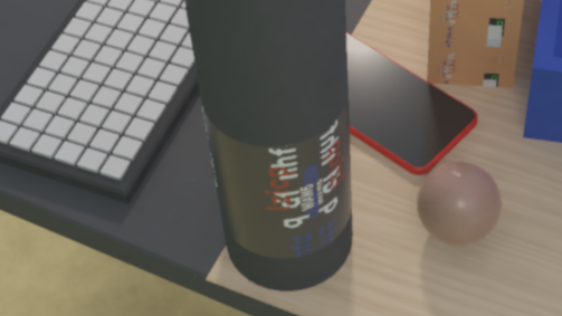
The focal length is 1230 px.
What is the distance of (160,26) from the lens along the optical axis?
96.5 centimetres

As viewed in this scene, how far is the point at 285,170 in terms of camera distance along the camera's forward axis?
722 millimetres

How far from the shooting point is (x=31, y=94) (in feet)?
3.047

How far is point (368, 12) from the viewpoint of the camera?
983mm

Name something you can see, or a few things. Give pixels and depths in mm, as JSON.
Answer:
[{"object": "ball", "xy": [459, 203], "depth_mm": 798}, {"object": "keyboard", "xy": [122, 49], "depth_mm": 955}]

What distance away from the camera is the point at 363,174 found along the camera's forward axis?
2.895 feet

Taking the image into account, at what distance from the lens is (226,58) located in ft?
2.144

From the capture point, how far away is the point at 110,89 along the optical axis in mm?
927
